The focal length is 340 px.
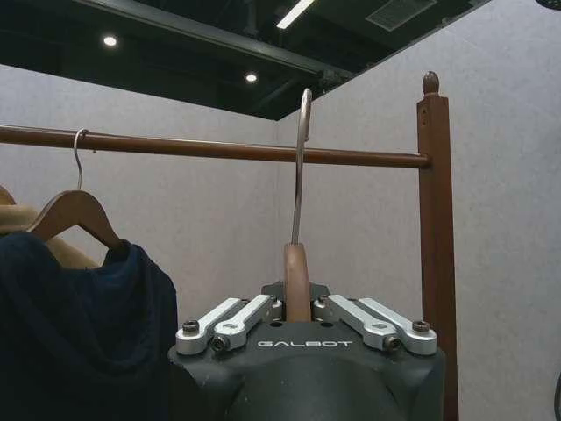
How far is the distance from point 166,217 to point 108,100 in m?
0.457

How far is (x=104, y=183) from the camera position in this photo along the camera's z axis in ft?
3.873

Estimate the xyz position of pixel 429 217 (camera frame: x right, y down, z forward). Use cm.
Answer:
(20.0, 0.6, 44.9)

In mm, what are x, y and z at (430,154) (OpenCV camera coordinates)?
(201, -76, 450)

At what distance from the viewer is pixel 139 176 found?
1.238 metres

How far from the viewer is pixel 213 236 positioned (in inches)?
54.06

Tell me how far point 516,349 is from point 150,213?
114.1cm

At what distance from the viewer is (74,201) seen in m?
0.442

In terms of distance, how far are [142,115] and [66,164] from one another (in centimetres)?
31.0

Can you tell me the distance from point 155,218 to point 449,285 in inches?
41.76

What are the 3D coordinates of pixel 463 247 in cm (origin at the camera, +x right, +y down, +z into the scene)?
(44.0, 8.4, 81.0)

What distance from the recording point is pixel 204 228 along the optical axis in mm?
1354

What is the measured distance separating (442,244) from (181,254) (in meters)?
1.048

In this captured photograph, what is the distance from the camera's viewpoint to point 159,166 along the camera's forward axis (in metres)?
1.269

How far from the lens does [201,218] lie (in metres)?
1.349

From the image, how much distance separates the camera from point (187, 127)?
1.317 meters

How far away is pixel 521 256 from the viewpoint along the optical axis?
2.318ft

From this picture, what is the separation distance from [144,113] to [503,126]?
1113mm
